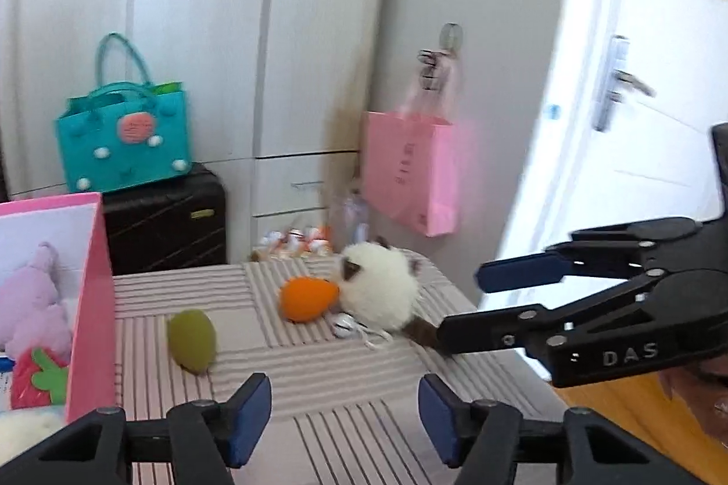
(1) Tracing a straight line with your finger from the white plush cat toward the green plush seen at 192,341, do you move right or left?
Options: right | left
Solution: left
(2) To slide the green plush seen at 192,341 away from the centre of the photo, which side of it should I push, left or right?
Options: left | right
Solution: right
